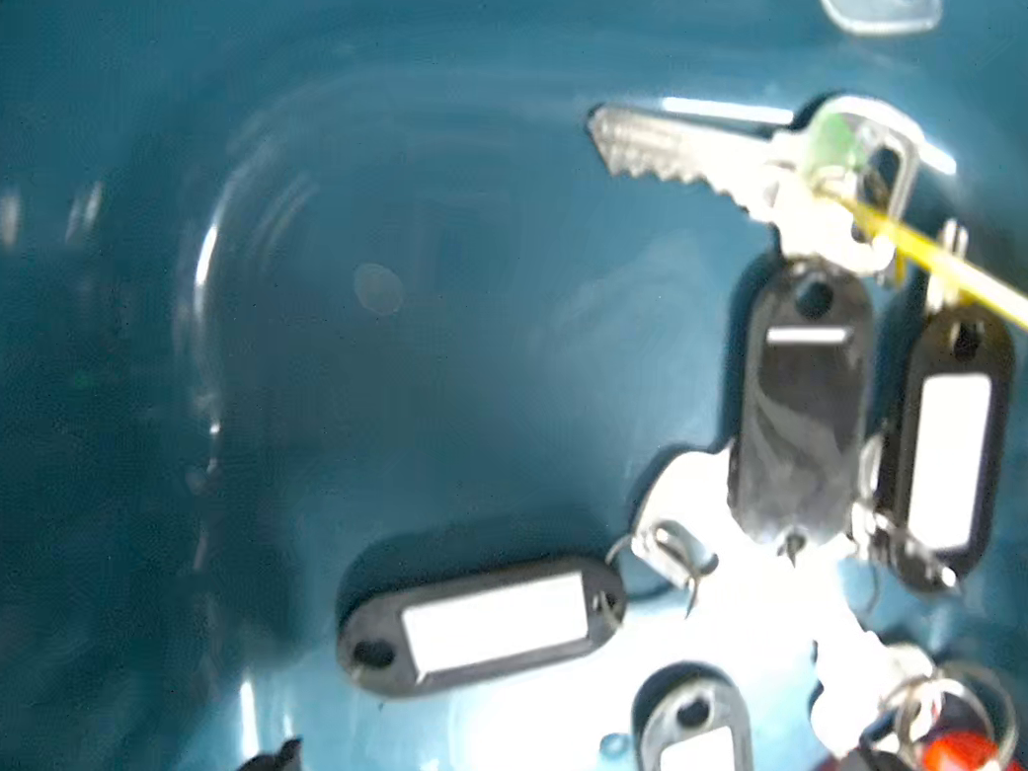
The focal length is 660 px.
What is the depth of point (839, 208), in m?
0.10
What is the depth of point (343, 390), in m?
0.10
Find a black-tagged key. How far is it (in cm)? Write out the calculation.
Location: (512, 620)
Edges: (339, 657), (626, 596)
Size in the image = sqrt((626 - 339)^2 + (657 - 596)^2) = 293 px
Physical size: about 5.0 cm
Depth = focal length * physical size / size in the image = 660 * 5.0 / 293 = 11.3 cm
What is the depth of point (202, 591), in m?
0.11
